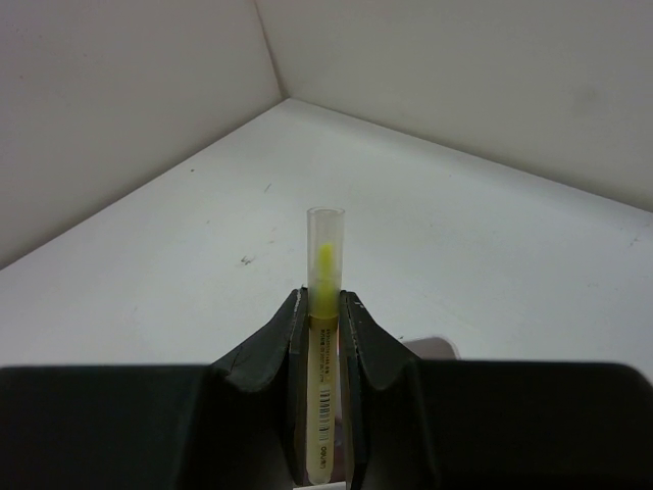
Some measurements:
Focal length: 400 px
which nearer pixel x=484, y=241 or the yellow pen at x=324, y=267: yellow pen at x=324, y=267
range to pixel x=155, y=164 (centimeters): 65.5
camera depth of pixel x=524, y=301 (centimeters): 33.1
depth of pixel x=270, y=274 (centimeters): 42.0
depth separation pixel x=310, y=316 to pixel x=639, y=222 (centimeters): 22.9
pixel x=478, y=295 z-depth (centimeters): 34.6
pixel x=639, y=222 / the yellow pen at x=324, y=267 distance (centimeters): 36.6
